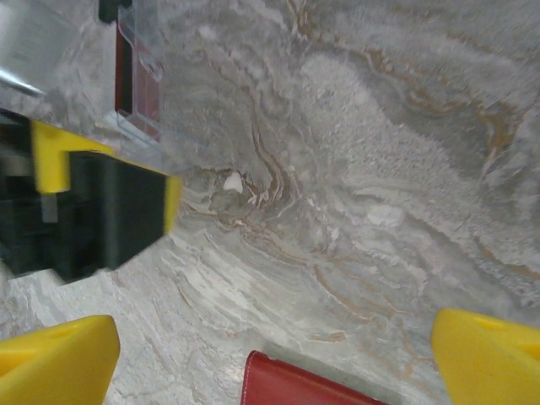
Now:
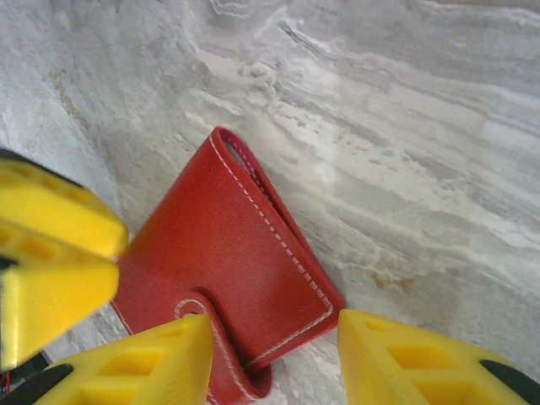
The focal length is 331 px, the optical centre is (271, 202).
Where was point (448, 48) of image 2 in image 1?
[250, 258]
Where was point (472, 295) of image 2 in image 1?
[252, 337]
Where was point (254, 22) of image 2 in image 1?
[194, 230]
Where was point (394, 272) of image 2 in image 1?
[233, 331]
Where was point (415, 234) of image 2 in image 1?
[239, 317]
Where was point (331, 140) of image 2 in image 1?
[217, 281]
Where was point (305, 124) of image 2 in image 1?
[209, 273]
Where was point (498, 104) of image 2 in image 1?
[260, 277]
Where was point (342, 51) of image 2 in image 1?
[223, 250]
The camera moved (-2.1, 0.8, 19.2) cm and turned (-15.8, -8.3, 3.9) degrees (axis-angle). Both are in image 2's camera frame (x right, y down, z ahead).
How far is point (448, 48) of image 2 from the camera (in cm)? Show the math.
In image 1: (250, 258)
Lens distortion: small
Without the rotation = (250, 258) rotated by (15.8, 8.3, -3.9) degrees = (299, 166)
Disparity in x = 299 - 448 = -149 px
Pixels from centre = 299 - 271 = 28 px
Depth = (focal length * move right - pixels from centre * move ahead) / disparity = (331 * (-2.1) - 28 * 19.2) / (-149) = (-695.1 - 537.6) / (-149) = -1232.7 / (-149) = 8.3 cm
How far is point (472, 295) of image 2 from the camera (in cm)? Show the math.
In image 1: (252, 337)
Lens distortion: small
Without the rotation = (252, 337) rotated by (15.8, 8.3, -3.9) degrees = (306, 239)
Disparity in x = 306 - 472 = -166 px
Pixels from centre = 306 - 271 = 35 px
Depth = (focal length * move right - pixels from centre * move ahead) / disparity = (331 * (-2.1) - 35 * 19.2) / (-166) = (-695.1 - 672) / (-166) = -1367.1 / (-166) = 8.2 cm
